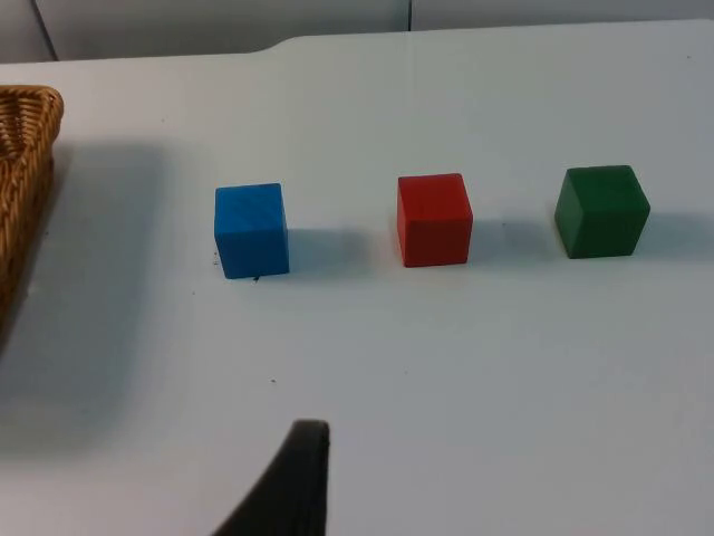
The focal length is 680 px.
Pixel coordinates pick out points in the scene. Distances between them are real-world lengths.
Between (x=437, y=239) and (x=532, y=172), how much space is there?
0.143 meters

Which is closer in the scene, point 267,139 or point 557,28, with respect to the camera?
point 267,139

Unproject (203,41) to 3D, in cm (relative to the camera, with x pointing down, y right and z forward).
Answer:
(-27.8, -17.2, 77.4)

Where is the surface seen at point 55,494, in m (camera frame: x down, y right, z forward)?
(0.120, -0.175, 0.400)

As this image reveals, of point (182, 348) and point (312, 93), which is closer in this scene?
point (182, 348)

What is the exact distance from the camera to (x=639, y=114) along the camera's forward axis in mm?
628

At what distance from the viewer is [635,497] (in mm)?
387

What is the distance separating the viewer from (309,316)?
482 millimetres

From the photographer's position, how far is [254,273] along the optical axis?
1.655 ft

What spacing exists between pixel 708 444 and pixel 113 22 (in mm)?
700

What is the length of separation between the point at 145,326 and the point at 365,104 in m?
0.307

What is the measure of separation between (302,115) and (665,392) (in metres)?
0.394

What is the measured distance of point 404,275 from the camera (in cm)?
50.4

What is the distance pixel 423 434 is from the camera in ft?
1.368

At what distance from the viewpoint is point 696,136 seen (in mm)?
605

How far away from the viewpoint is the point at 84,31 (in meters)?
0.756

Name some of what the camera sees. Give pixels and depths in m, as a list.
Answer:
- red cube [434, 219]: 0.472 m
- green cube [602, 211]: 0.472 m
- blue cube [251, 229]: 0.473 m

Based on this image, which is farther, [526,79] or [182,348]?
[526,79]
